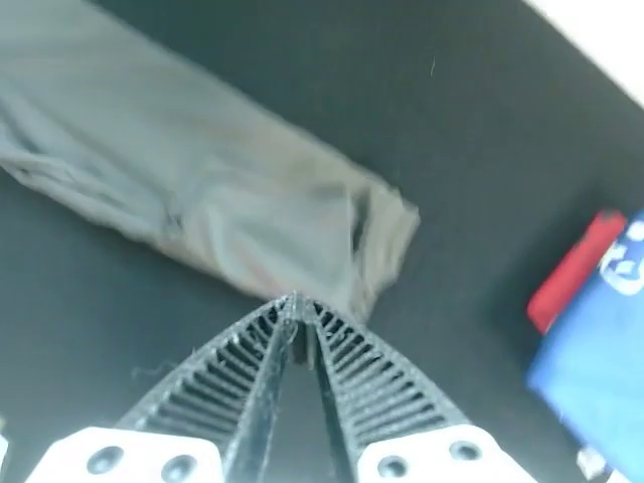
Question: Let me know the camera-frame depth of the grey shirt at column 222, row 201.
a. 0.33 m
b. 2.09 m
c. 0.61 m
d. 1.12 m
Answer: a.

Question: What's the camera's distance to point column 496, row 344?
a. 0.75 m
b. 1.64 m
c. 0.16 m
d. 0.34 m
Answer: d.

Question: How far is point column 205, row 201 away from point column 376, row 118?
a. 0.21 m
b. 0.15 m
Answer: b.

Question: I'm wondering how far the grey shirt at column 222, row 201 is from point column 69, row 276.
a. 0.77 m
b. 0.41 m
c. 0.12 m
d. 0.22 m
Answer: c.

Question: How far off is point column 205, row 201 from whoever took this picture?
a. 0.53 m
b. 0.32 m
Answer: b.

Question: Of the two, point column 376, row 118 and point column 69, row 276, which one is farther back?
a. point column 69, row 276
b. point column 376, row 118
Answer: b.

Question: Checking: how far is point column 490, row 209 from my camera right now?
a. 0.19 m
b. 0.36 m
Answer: b.

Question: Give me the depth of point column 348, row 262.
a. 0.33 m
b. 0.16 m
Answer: a.

